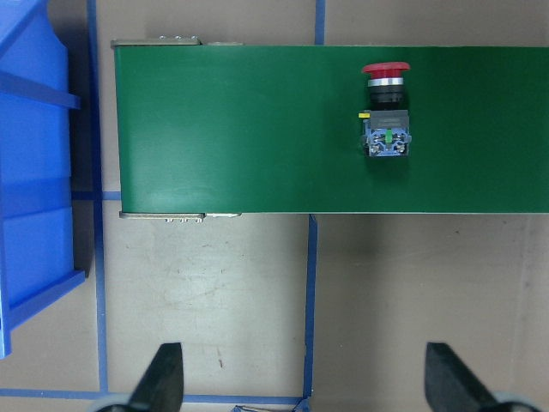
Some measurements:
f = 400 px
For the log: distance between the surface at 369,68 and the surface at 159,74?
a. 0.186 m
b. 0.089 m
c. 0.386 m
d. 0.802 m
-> a
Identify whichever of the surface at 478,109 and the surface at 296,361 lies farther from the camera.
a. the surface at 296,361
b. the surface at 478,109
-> a
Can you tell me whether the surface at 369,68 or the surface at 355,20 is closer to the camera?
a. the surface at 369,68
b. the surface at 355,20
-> a
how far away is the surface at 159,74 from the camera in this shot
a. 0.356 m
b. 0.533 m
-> a
